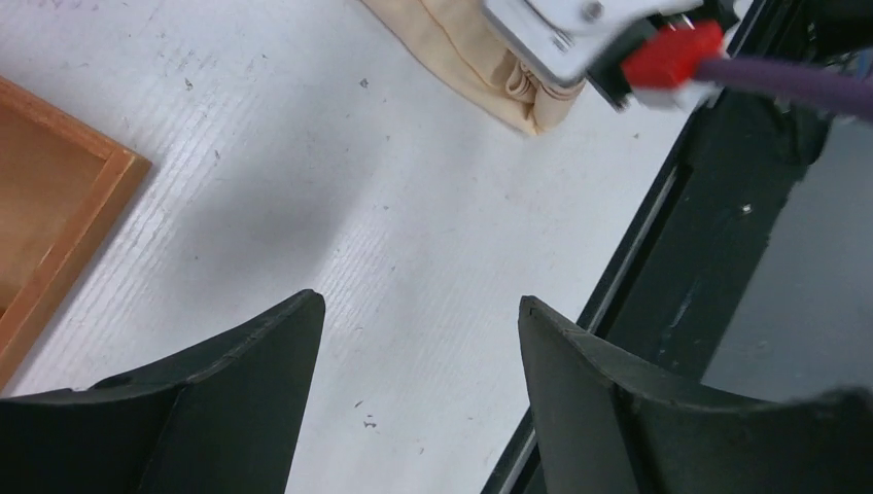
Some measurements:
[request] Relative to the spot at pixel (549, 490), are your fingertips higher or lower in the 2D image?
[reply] higher
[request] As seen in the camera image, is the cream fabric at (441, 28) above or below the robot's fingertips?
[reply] above
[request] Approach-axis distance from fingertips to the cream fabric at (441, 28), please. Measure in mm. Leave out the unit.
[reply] 185
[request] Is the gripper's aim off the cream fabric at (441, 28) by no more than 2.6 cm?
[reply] yes
